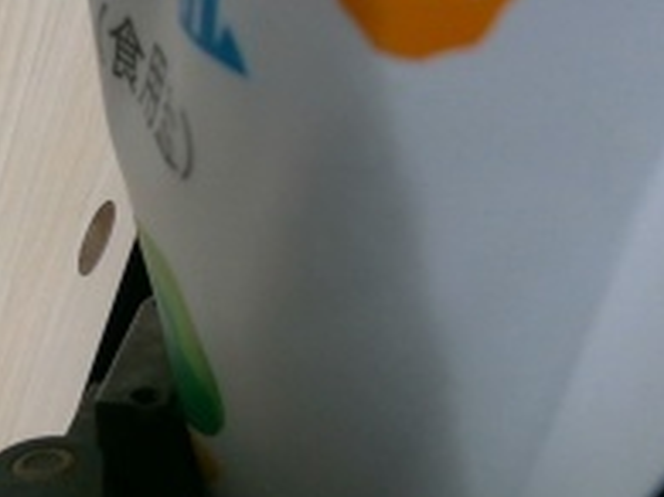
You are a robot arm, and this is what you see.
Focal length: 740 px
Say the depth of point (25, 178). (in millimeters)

321 mm

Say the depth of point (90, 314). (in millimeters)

488 mm

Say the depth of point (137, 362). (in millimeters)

91 mm

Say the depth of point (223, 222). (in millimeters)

60 mm

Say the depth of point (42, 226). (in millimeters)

359 mm

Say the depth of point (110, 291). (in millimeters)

516 mm

